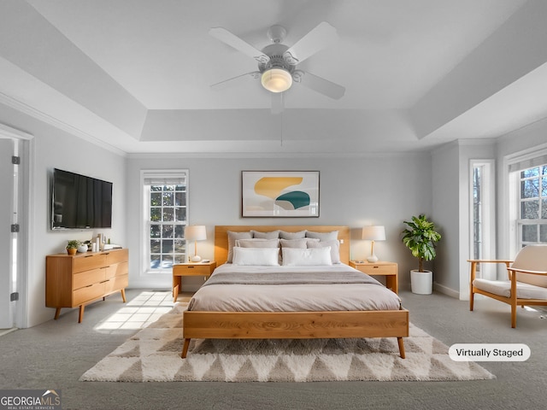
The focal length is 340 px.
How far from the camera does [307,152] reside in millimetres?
5977

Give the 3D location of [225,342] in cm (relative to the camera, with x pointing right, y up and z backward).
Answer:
(-47, -134, -329)

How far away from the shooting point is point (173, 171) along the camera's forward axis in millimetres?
6035

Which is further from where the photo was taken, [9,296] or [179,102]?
[179,102]

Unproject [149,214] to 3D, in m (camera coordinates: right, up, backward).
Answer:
(-2.27, -0.18, -6.13)

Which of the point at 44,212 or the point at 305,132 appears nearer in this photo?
the point at 44,212

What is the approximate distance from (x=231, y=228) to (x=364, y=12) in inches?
158

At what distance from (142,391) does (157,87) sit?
131 inches

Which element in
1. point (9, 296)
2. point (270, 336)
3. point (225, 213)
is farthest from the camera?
point (225, 213)

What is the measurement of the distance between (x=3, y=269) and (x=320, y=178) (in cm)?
463

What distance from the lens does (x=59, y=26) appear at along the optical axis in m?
2.85

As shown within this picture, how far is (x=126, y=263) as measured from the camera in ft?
17.0

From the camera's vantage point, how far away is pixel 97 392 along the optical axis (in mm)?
2381

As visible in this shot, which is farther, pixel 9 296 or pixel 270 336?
pixel 9 296

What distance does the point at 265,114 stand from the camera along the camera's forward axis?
199 inches

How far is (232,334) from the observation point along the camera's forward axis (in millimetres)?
2938

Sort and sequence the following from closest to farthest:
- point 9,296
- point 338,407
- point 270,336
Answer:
point 338,407, point 270,336, point 9,296

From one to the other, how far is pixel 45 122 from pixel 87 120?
1.46ft

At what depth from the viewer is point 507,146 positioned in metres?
4.95

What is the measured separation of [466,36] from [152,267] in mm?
5677

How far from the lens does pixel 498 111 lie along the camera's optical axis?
12.7 feet

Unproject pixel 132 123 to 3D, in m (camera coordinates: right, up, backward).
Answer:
(-1.99, 1.16, -4.77)

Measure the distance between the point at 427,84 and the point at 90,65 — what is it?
3.81 metres
